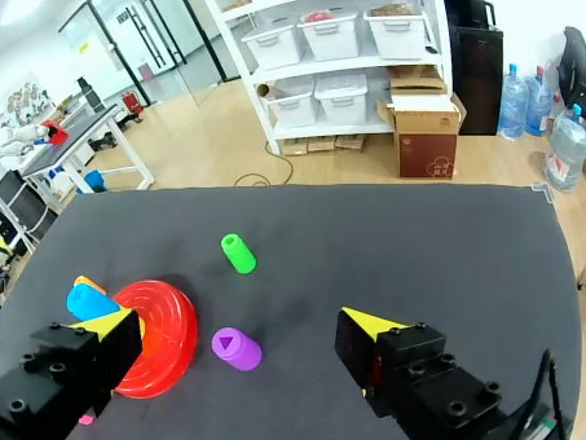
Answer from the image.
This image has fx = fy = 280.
Please report the distance between the lens and the spot at (67, 342). Give it in centimetres. Format: JSON
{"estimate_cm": 5.4}
Estimate the distance that separates the spot at (440, 338) and the spot at (106, 137). Give it in centimetres. Format: JSON
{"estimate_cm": 420.1}
What's the 3D distance the spot at (326, 30) to the spot at (132, 330)? Give it in centimetres. Format: JSON
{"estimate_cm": 144.3}
